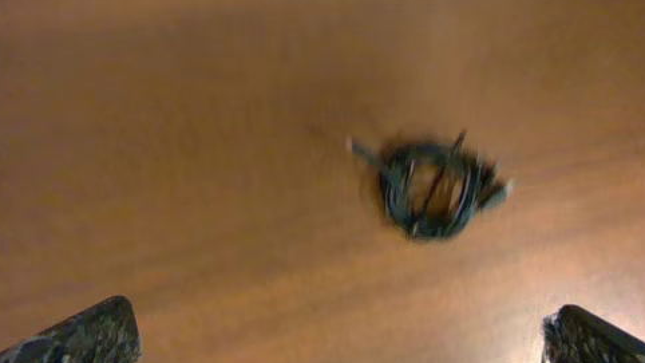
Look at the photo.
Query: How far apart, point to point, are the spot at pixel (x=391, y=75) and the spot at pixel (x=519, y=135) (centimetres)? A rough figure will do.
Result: 16 cm
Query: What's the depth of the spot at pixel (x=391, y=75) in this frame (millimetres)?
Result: 463 mm
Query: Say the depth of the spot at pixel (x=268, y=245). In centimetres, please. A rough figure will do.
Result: 40 cm
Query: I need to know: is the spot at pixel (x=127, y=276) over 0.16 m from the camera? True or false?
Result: True
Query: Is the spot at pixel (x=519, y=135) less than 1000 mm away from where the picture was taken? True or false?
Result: True
